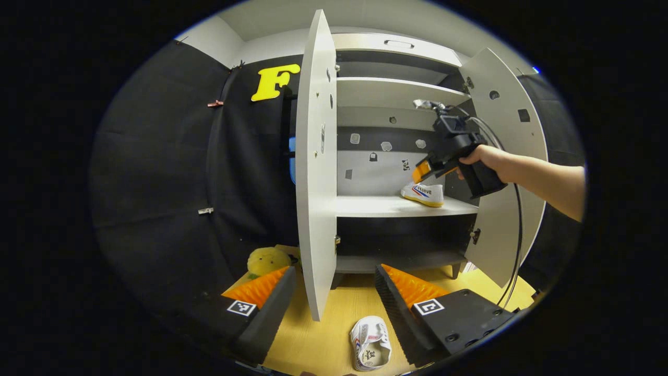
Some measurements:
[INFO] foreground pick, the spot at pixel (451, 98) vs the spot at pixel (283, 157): The spot at pixel (451, 98)
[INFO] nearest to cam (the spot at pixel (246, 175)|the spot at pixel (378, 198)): The spot at pixel (378, 198)
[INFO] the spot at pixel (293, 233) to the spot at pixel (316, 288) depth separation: 64.3 centimeters
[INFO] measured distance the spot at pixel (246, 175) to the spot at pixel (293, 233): 44.3 centimeters
